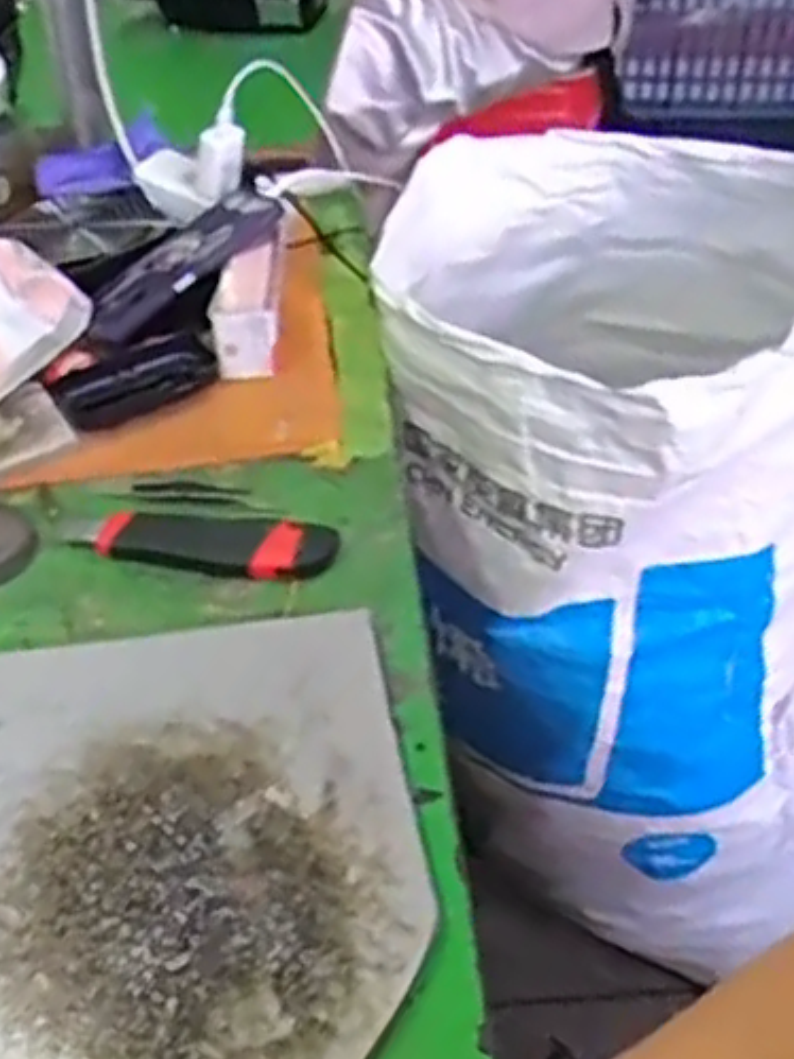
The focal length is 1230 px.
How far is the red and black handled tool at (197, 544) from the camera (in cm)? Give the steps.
Edges: (57, 537), (338, 553)
Physical size across the view ~ 16.5 cm
Apparent size = sqrt((338 - 57)**2 + (553 - 537)**2) = 281 px
Depth = focal length * physical size / apparent size = 1230 * 16.5 / 281 = 72.2 cm
